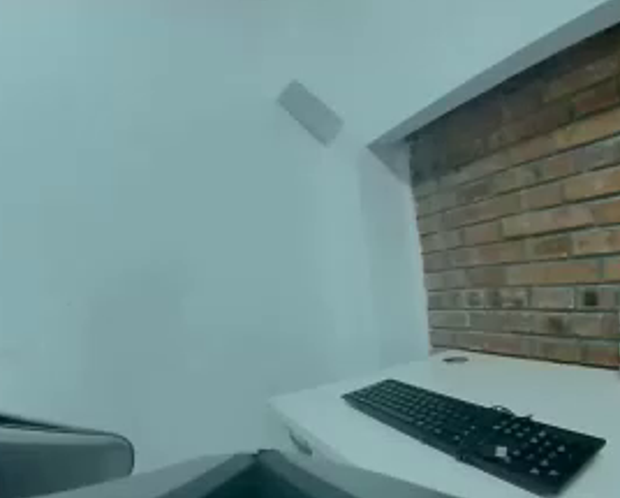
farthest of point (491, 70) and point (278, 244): Point (278, 244)
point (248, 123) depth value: 105.8 cm
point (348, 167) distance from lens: 109.0 cm
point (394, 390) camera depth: 63.5 cm
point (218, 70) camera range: 104.7 cm
